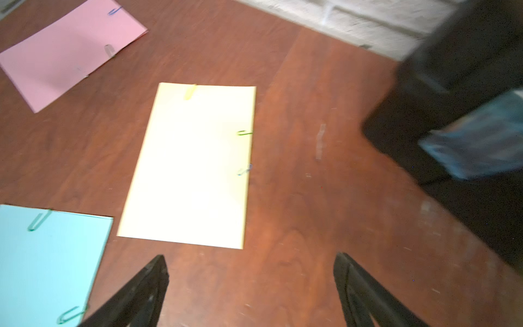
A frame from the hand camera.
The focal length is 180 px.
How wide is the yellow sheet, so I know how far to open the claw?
roughly 14.8 centimeters

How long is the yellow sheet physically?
roughly 20.8 centimeters

